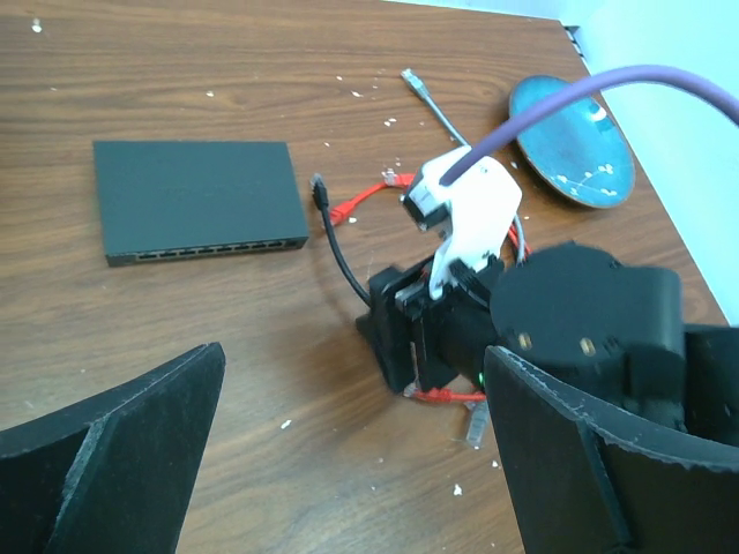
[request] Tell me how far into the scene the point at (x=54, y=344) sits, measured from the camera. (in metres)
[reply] 0.314 m
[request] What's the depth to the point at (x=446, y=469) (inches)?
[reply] 15.5 in
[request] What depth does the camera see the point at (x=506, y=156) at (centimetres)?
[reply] 57.8 cm
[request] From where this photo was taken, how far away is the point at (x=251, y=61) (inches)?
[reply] 18.6 in
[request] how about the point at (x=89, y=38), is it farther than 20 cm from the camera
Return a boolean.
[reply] true
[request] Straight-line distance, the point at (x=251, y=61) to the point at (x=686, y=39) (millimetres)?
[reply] 649 mm
